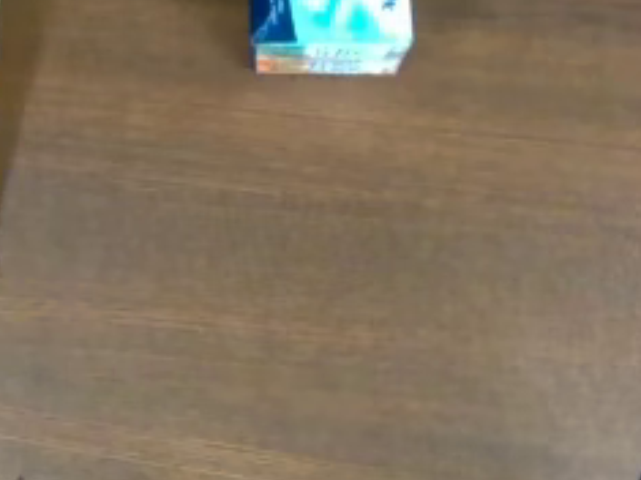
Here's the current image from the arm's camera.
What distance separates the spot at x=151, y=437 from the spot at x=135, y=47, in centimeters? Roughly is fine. Approx. 19 cm.
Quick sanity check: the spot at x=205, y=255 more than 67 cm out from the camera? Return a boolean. False
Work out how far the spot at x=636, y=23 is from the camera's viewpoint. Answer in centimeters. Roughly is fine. Approx. 46 cm.
